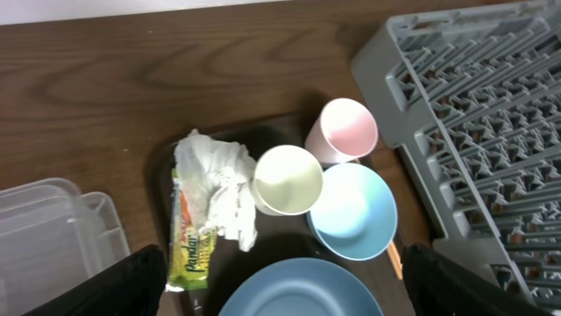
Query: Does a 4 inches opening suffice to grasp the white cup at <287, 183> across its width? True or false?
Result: true
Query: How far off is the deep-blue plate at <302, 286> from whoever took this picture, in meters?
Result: approx. 0.340 meters
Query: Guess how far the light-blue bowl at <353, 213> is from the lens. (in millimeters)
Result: approx. 396 millimeters
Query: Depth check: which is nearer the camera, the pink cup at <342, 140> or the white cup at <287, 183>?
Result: the white cup
